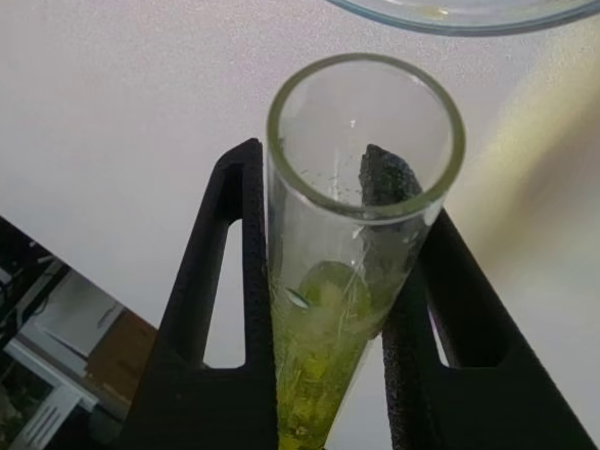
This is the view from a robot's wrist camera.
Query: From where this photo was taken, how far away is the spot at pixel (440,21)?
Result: 105 millimetres
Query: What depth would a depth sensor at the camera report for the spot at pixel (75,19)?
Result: 230 millimetres
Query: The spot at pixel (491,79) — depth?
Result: 159 millimetres
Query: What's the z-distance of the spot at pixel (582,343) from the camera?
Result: 218 millimetres
